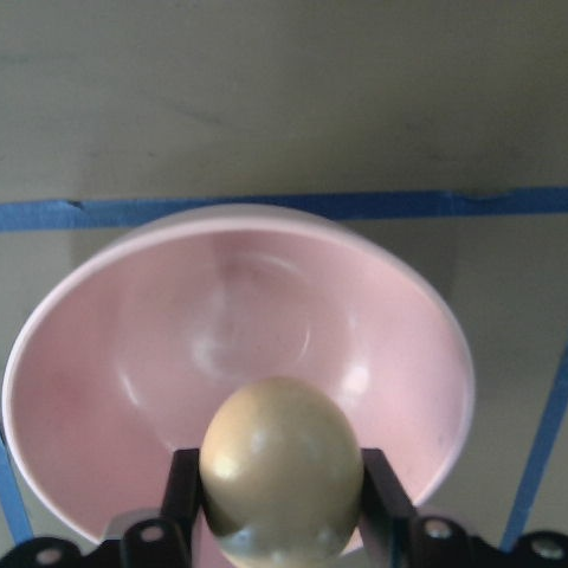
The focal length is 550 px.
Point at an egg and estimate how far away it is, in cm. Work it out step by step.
Pixel: (281, 454)
Endpoints: (200, 472), (362, 472)
Size in pixels = 362 - 200 = 162 px
Physical size ~ 4.0 cm
Depth = focal length * physical size / size in pixels = 550 * 4.0 / 162 = 13.6 cm
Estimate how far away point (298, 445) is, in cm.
13.0
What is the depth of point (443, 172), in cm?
18.1
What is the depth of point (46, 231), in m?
0.18
